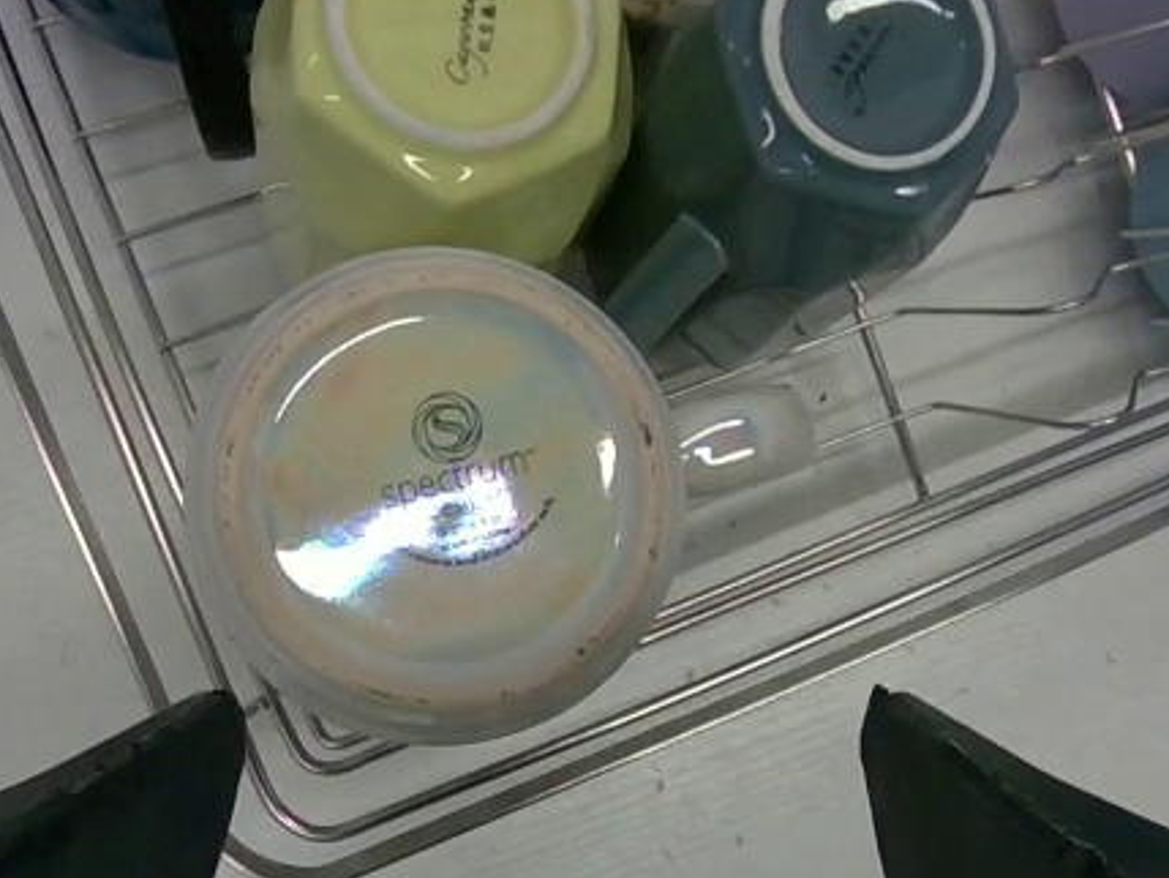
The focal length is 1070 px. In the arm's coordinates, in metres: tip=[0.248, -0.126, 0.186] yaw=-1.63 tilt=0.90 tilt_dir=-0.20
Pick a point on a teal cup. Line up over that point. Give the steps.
Teal cup: pixel (829, 83)
Spot straight below the gripper: (509, 733)
Gap right in the picture ~ 0.060 m
Gap up in the picture ~ 0.123 m
Picture right, in the arm's axes = (cos(yaw), sin(yaw)) = (cos(-1.63), sin(-1.63)) = (-0.059, -0.998)
Picture up, in the arm's axes = (-sin(yaw), cos(yaw)) = (0.998, -0.059)
Move = gap right * picture right + gap up * picture up = 0.060 * (-0.059, -0.998) + 0.123 * (0.998, -0.059) = (0.119, -0.067) m
Goal = tip + move = (0.248, -0.126) + (0.119, -0.067) = (0.367, -0.193) m
Distance to move = sqrt(0.119**2 + (-0.067)**2) = 0.137 m
Lined up to begin with (within 0.02 m)? 0.137 >= 0.02, so no
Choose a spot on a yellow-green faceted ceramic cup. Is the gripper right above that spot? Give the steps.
Yellow-green faceted ceramic cup: pixel (440, 72)
Spot straight below the gripper: (509, 733)
Gap right in the picture ~ -0.013 m
Gap up in the picture ~ 0.118 m
Picture right, in the arm's axes = (cos(yaw), sin(yaw)) = (cos(-1.63), sin(-1.63)) = (-0.059, -0.998)
Picture up, in the arm's axes = (-sin(yaw), cos(yaw)) = (0.998, -0.059)
Move = gap right * picture right + gap up * picture up = -0.013 * (-0.059, -0.998) + 0.118 * (0.998, -0.059) = (0.119, 0.006) m
Goal = tip + move = (0.248, -0.126) + (0.119, 0.006) = (0.367, -0.120) m
Distance to move = sqrt(0.119**2 + 0.006**2) = 0.119 m
Lined up (within 0.02 m)? 0.119 >= 0.02, so no
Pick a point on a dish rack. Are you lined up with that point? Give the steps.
Dish rack: pixel (1023, 424)
Spot straight below the gripper: (509, 733)
Gap right in the picture ~ 0.191 m
Gap up in the picture ~ 0.090 m
Picture right, in the arm's axes = (cos(yaw), sin(yaw)) = (cos(-1.63), sin(-1.63)) = (-0.059, -0.998)
Picture up, in the arm's axes = (-sin(yaw), cos(yaw)) = (0.998, -0.059)
Move = gap right * picture right + gap up * picture up = 0.191 * (-0.059, -0.998) + 0.090 * (0.998, -0.059) = (0.079, -0.196) m
Goal = tip + move = (0.248, -0.126) + (0.079, -0.196) = (0.327, -0.322) m
Distance to move = sqrt(0.079**2 + (-0.196)**2) = 0.211 m
Lined up (within 0.02 m)? 0.211 >= 0.02, so no
